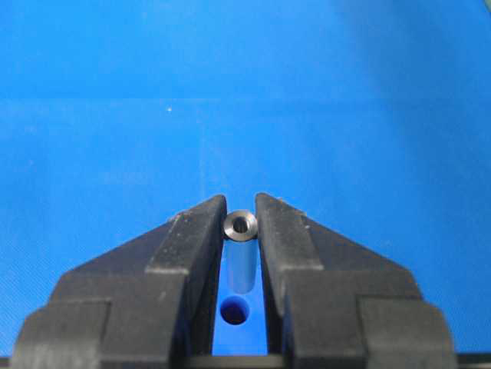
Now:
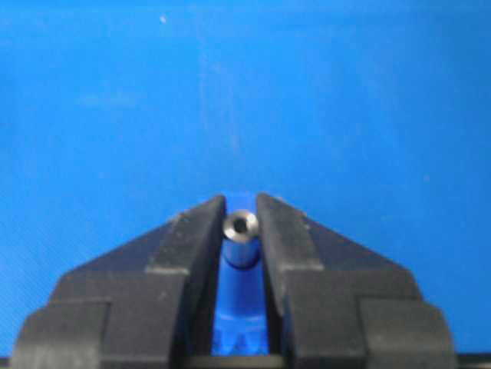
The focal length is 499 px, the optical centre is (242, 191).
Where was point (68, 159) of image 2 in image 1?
[92, 229]
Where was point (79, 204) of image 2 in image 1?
hidden
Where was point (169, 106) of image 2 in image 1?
[175, 184]
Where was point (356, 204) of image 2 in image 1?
hidden
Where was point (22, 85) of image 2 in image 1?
[54, 167]
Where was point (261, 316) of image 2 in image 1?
hidden
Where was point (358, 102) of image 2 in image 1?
[332, 179]
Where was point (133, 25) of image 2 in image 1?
[146, 116]
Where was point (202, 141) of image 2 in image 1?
hidden
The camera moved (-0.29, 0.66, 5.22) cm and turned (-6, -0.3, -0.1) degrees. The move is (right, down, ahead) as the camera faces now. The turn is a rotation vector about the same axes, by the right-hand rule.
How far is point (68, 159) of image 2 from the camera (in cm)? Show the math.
Match in image 1: (92, 229)
Lens distortion: small
Corrected for the turn = (92, 229) rotated by (6, 0.3, 0.1) degrees = (95, 176)
Parallax in x = 95 - 68 = 27 px
Pixels from centre = 95 - 242 = -147 px
Depth = (focal length * move right - pixels from centre * move ahead) / parallax = (499 * (-0.29) - (-147) * 5.22) / 27 = (-144.71 - (-767.34)) / 27 = 622.63 / 27 = 23.1 cm
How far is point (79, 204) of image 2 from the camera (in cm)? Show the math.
Match in image 1: hidden, so can't triangulate
Depth: about 22.5 cm
